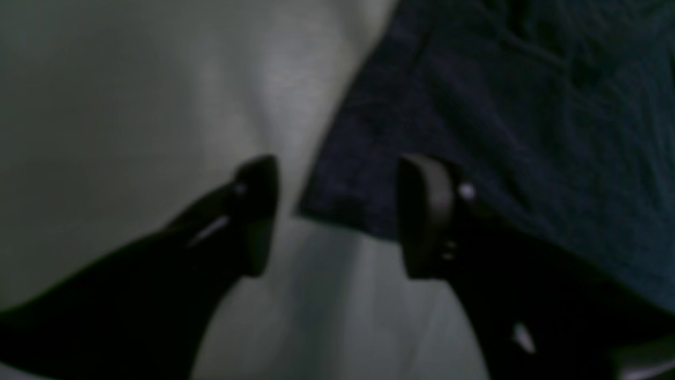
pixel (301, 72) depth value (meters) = 0.13
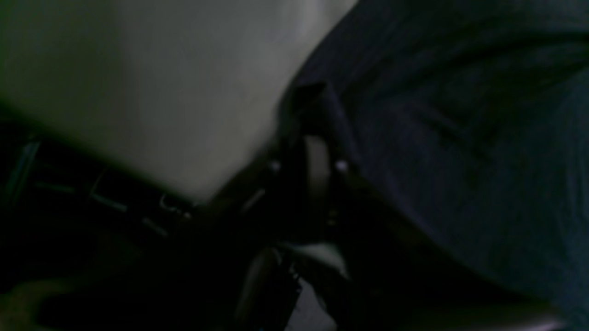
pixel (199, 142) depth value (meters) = 0.12
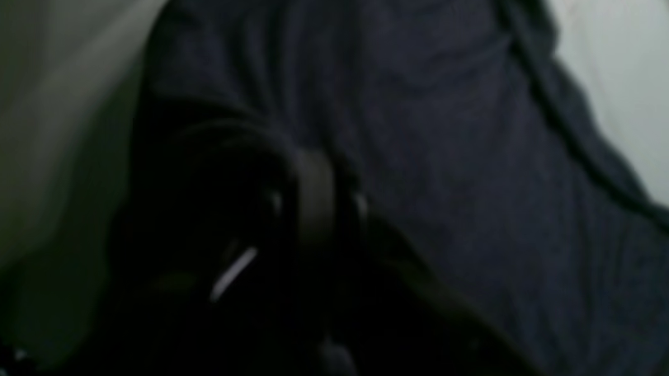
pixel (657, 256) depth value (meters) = 0.43
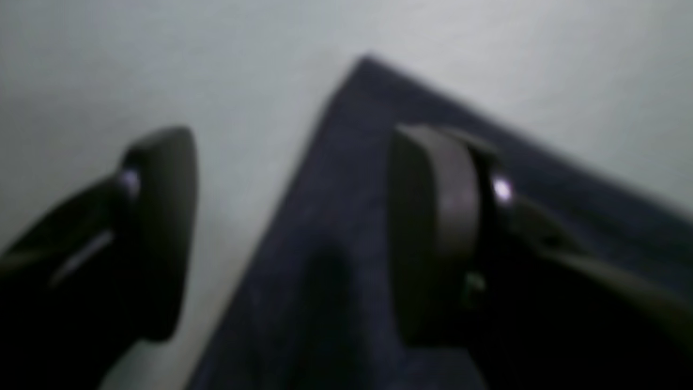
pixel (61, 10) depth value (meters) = 0.17
